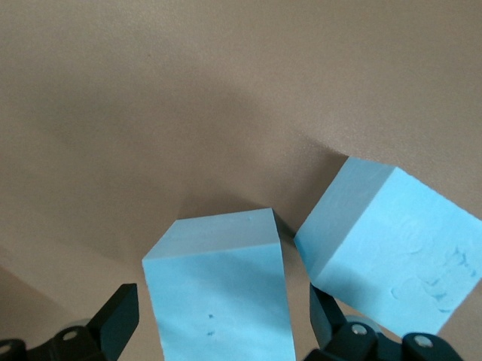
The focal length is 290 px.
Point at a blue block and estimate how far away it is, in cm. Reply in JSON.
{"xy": [219, 289], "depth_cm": 12.4}
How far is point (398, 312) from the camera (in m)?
0.124
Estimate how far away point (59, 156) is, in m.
0.178
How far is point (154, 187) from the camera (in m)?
0.180
